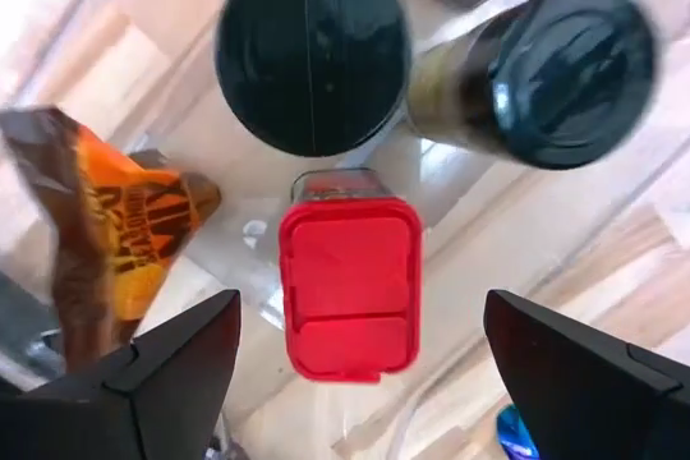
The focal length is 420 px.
Input: To grasp the red lid at 348,238, what opening width is needed?
Output: 4.4 cm
Input: how far away is the red lid at 348,238 from the camera in this shot
Output: 12.8 cm
